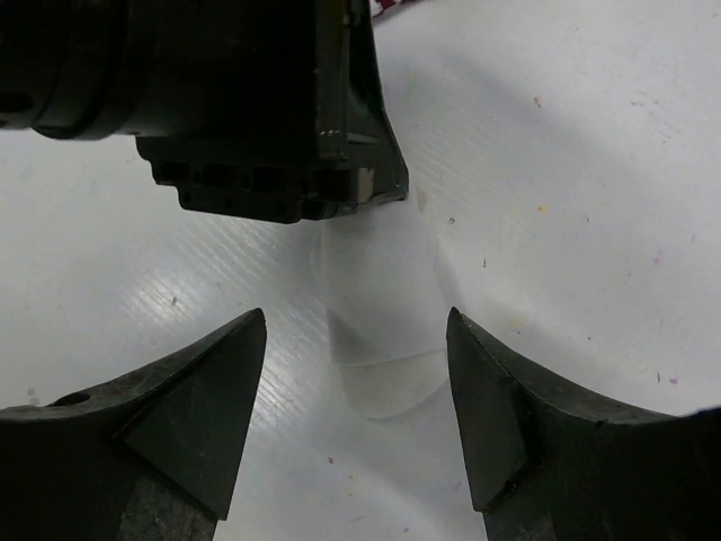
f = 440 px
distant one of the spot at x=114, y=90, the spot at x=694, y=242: The spot at x=694, y=242
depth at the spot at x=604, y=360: 20 centimeters
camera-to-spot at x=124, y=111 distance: 9 centimeters
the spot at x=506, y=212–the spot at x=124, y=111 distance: 17 centimeters
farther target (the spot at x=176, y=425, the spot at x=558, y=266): The spot at x=558, y=266
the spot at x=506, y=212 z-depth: 22 centimeters
